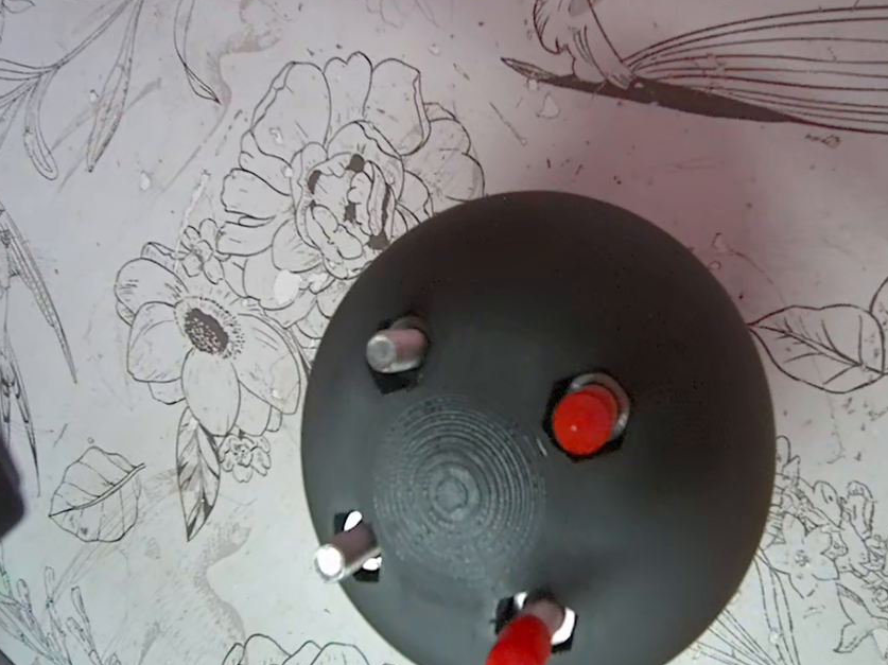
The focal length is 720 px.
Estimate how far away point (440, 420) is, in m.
0.14
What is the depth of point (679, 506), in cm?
13.6
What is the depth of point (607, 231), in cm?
15.7
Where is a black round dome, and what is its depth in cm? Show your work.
Location: (550, 291)
Edges: (303, 408), (771, 479)
Size in the image = √((771 − 303)² + (479 − 408)²) = 473 px
Actual size ≈ 10.2 cm
Depth = focal length × actual size ÷ size in the image = 720 × 10.2 ÷ 473 = 15.5 cm
